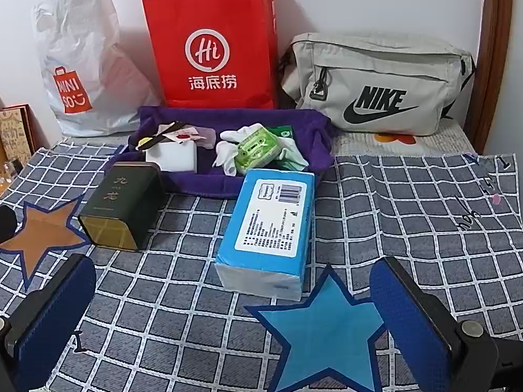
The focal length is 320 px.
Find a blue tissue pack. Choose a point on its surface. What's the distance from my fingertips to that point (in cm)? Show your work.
Where the fingertips would meet: at (236, 253), depth ≈ 12.9 cm
Blue tissue pack: at (263, 251), depth ≈ 32.1 cm
Forward = object depth − fingertip depth = 32.1 − 12.9 = 19.2 cm
Right of the fingertips ≈ 2.9 cm
Down from the fingertips ≈ 5.2 cm
Total distance = √(forward² + right² + down²) = √(19.2² + 2.9² + 5.2²) = 20.1 cm
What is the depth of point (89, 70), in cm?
54.5
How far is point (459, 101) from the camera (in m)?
0.635
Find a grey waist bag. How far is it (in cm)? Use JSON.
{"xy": [371, 83], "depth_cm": 52.4}
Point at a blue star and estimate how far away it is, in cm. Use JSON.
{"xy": [327, 334], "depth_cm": 28.5}
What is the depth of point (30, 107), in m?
0.885
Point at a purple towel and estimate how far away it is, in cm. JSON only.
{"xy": [312, 128], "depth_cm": 53.3}
